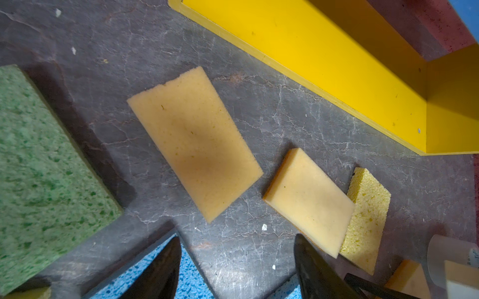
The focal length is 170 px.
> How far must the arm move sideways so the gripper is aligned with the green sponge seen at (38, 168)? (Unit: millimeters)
Just about 132 mm left.
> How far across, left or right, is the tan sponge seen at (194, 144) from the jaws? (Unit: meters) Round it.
Looks like 0.04 m left.
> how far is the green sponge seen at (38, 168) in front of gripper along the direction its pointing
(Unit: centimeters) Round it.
Approximately 4 cm.
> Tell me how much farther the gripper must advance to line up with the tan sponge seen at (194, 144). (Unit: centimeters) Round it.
About 8 cm.
